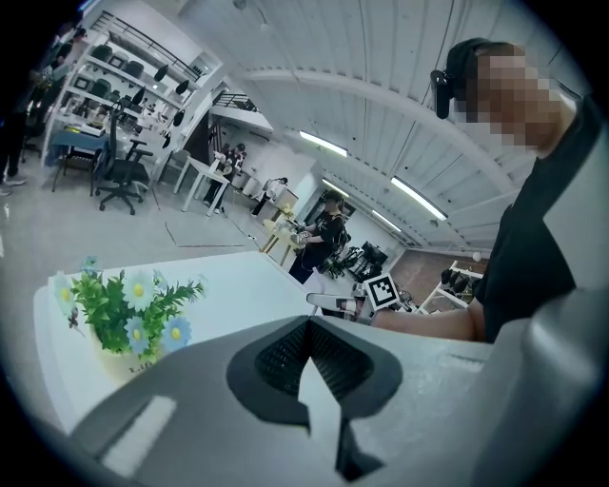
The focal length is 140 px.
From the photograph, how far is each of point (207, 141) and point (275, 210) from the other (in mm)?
4435

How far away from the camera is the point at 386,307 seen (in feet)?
0.917

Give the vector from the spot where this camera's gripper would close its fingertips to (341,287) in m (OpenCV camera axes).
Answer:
(0.921, 1.082, 3.667)

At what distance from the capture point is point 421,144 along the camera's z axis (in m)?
1.473

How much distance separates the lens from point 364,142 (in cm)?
231.0

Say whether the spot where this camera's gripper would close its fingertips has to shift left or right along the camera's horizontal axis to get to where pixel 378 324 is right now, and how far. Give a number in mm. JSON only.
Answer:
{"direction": "right", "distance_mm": 139}

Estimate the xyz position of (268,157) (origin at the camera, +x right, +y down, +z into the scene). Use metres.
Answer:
(-1.325, -3.094, 4.466)

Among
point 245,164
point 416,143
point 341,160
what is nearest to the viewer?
point 416,143

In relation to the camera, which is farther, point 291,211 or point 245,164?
point 245,164

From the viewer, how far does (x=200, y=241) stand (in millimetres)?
1643

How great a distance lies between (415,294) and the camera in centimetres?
320.2

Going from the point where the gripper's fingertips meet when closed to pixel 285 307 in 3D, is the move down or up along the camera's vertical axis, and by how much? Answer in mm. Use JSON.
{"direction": "down", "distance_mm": 167}

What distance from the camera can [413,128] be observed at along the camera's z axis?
4.364ft

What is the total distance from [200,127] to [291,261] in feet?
19.801

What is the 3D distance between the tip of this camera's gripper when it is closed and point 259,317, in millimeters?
346

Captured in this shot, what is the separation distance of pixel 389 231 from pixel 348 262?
5.576ft

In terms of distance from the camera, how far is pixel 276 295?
0.521 metres

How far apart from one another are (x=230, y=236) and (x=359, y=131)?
297.2 cm

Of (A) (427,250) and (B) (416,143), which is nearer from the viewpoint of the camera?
(B) (416,143)

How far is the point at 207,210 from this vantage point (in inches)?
97.65

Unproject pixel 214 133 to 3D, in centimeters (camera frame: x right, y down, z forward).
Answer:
(-385.2, -470.8, 449.3)

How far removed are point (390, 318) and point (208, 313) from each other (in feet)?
1.351

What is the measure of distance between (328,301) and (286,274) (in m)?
0.407

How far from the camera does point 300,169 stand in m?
4.280

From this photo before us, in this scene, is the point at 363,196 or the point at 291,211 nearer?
the point at 291,211

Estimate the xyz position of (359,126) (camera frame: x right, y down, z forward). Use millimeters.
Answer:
(913, -2088, 2014)

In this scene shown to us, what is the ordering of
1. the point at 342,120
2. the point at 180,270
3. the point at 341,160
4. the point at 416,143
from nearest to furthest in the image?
the point at 180,270, the point at 416,143, the point at 342,120, the point at 341,160
